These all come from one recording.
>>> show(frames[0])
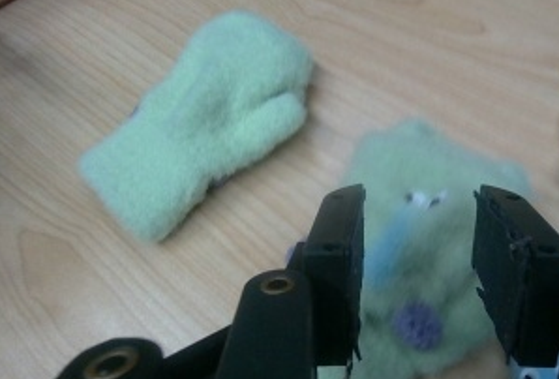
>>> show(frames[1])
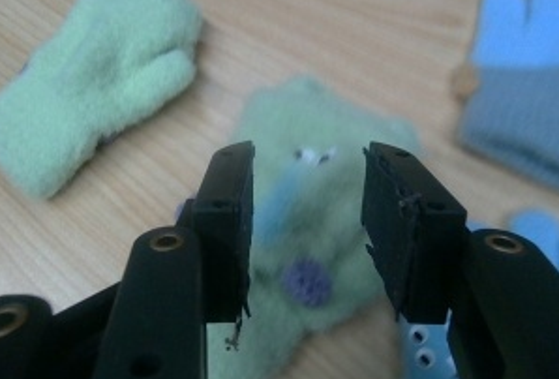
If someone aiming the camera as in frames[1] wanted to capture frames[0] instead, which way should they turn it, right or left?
left
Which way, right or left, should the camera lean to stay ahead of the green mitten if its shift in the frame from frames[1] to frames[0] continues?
right
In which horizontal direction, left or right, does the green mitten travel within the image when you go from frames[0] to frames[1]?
left
